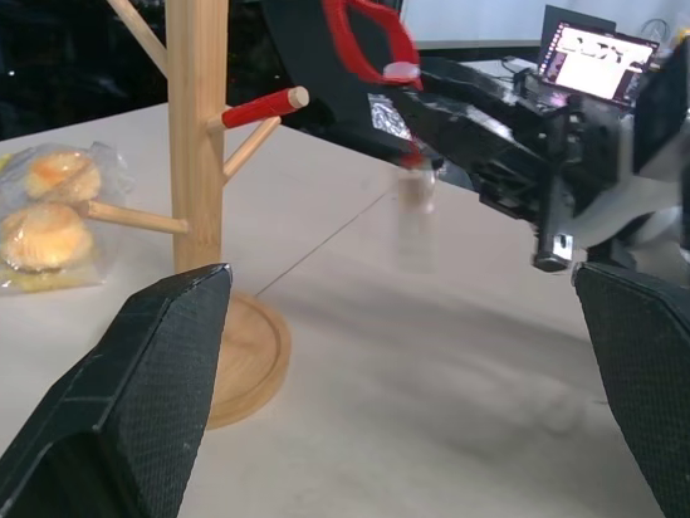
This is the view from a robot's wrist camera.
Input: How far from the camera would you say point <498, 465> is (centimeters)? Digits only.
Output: 30.5
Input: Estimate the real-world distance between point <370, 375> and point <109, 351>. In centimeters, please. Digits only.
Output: 30.0
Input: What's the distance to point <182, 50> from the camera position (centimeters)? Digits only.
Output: 22.7
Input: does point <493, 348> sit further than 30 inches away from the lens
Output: no
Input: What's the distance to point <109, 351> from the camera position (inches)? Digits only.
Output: 2.6
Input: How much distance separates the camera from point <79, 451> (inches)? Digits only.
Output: 2.2
